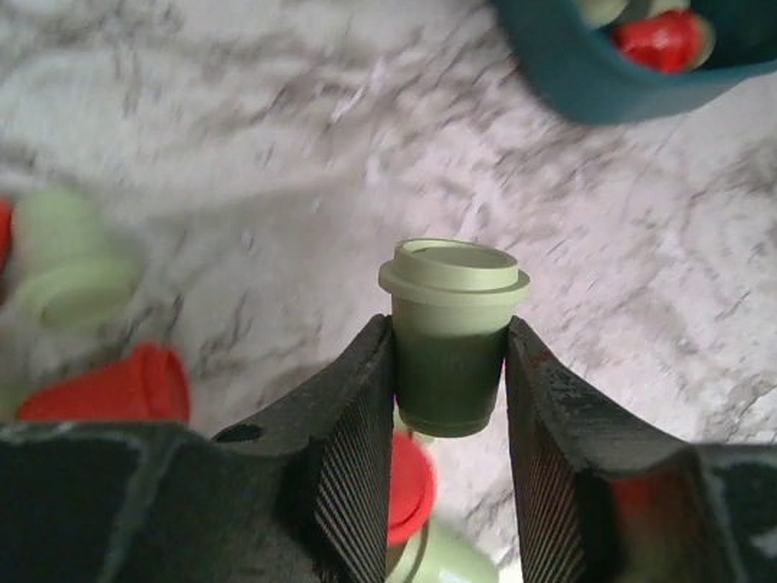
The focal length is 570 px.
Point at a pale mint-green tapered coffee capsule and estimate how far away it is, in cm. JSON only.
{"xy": [78, 281], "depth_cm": 18.0}
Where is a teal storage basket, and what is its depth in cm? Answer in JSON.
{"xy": [577, 72], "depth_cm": 27.7}
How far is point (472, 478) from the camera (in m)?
0.237
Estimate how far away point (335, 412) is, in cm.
8.5
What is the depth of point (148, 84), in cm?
24.2
